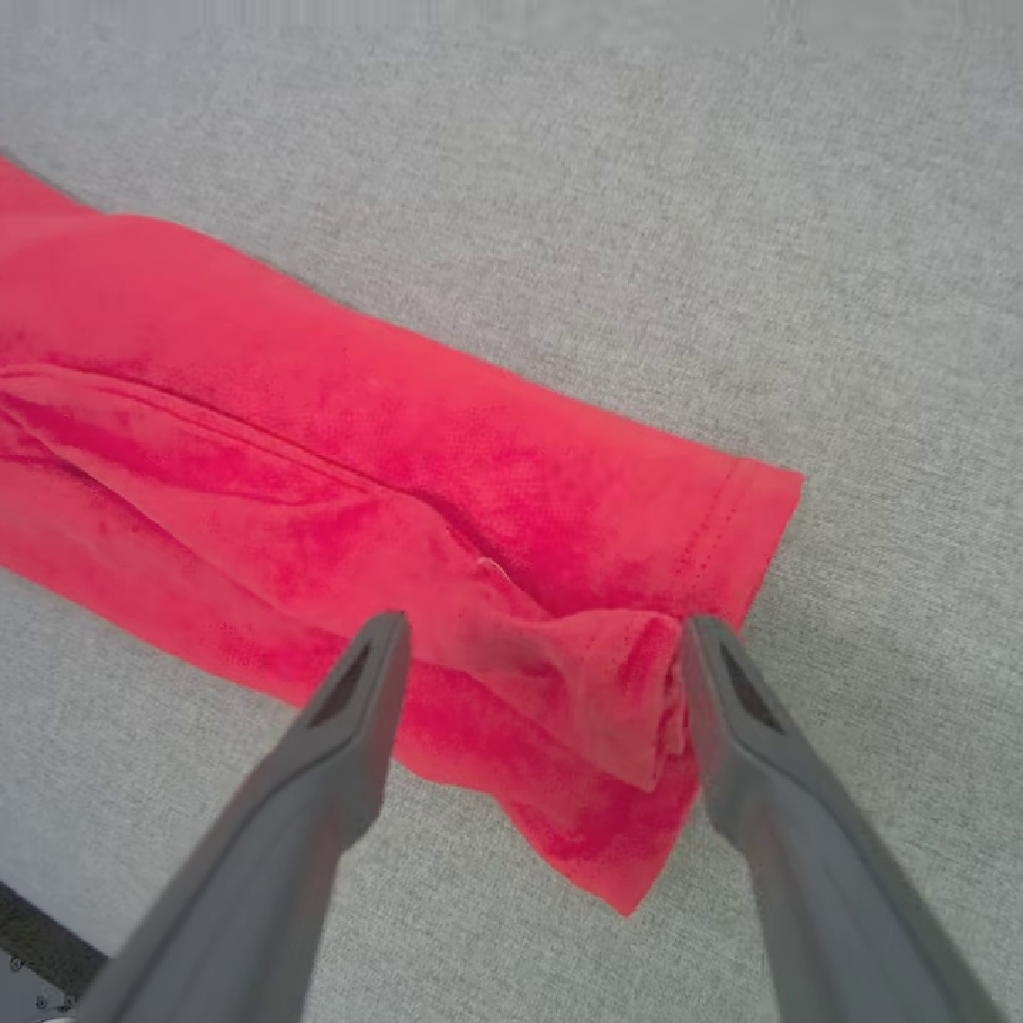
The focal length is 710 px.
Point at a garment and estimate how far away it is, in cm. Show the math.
Position in the image: (22, 371)
Endpoints: (128, 630), (289, 278)
Size in the image = √((289 - 128)² + (630 - 278)²) = 387 px
Real size ≈ 11.6 cm
Distance from the camera = focal length · real size / size in the image = 710 · 11.6 / 387 = 21.3 cm
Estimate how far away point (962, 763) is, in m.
0.173
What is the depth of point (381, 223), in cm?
23.0
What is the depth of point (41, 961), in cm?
42.4
